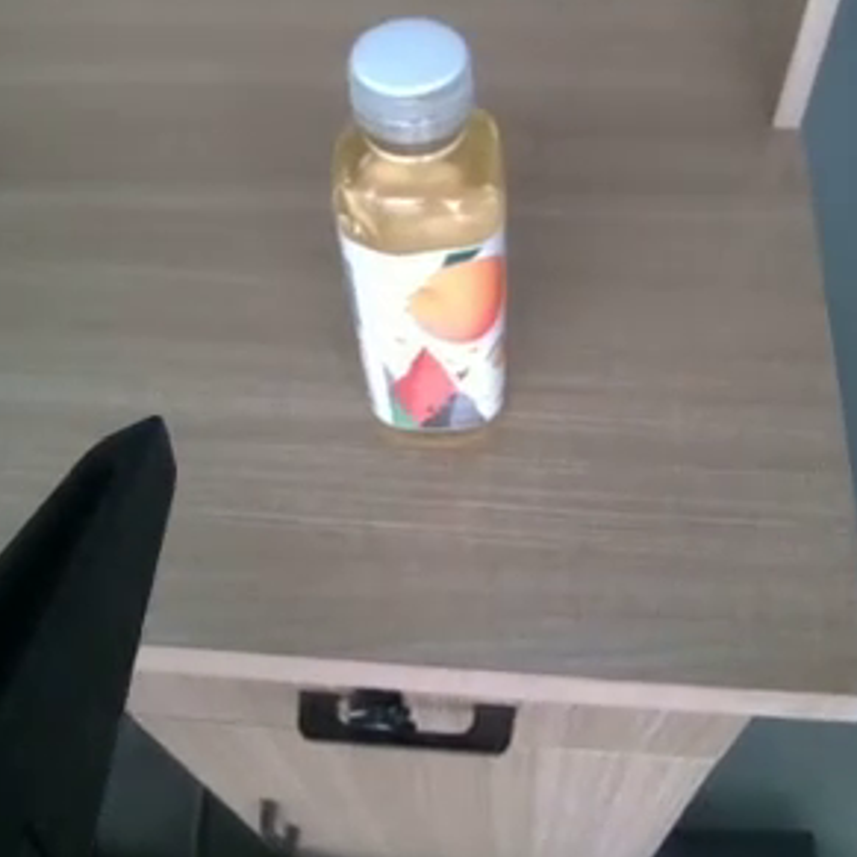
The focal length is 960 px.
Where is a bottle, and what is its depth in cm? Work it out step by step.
Location: (419, 172)
Opposite edges: (340, 225), (502, 225)
Span in pixels = 502 - 340 = 162 px
Actual span ~ 5.7 cm
Distance = focal length * actual span / span in pixels = 960 * 5.7 / 162 = 33.8 cm
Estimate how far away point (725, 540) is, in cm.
41.8
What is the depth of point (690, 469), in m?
0.436
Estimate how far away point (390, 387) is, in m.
0.409
